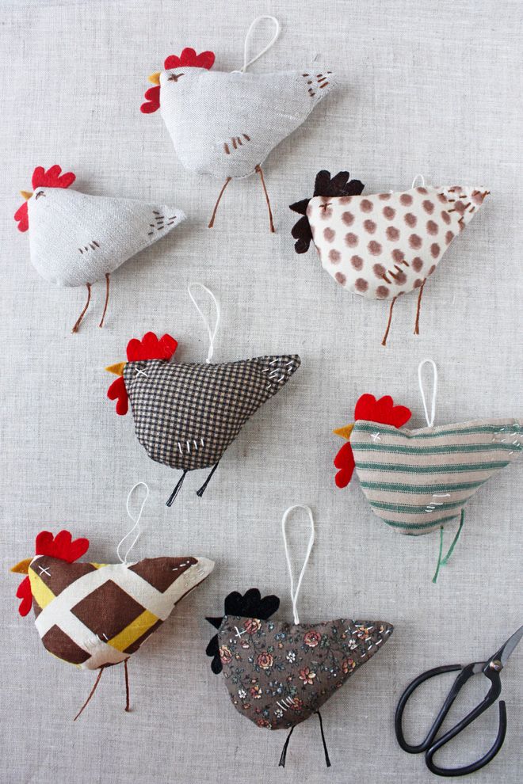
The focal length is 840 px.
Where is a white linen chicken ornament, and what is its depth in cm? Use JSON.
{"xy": [231, 111], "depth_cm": 50.3}
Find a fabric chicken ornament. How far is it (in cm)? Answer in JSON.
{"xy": [287, 656], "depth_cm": 48.5}
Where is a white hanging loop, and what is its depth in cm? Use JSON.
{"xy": [288, 557], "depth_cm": 51.4}
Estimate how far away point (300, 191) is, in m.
0.528
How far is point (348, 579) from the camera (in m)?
0.514
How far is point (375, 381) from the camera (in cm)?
52.0
